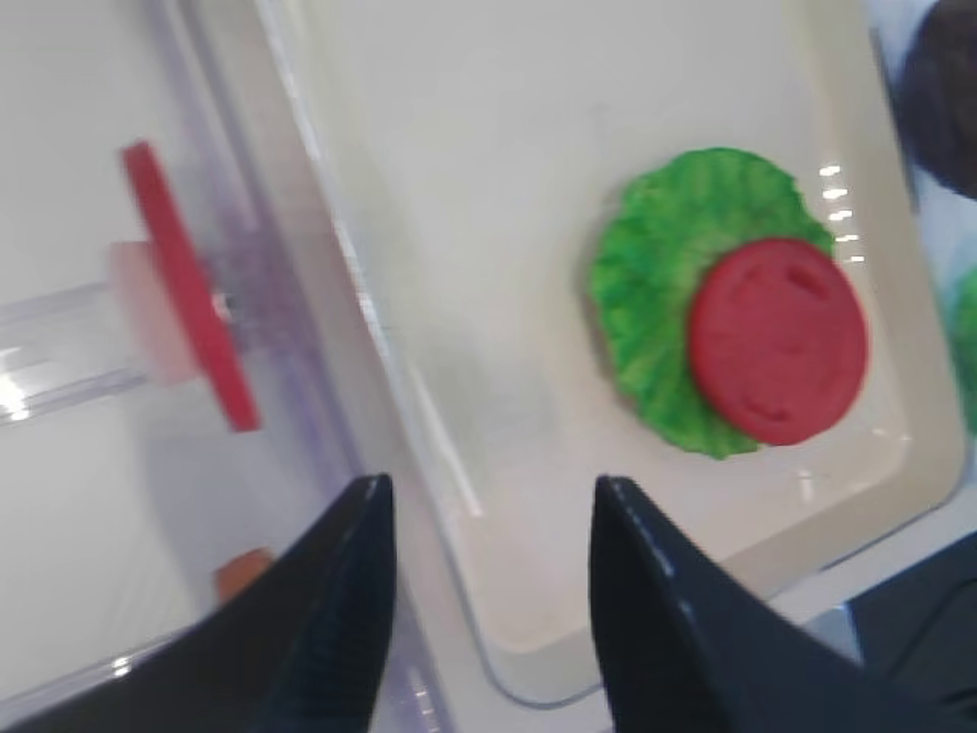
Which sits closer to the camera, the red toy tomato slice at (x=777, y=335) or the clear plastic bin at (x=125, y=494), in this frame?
clear plastic bin
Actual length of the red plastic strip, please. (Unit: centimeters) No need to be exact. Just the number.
7
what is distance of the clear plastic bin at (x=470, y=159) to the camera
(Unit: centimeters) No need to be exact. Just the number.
28
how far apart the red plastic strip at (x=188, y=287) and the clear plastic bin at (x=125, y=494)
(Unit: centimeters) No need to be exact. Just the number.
11
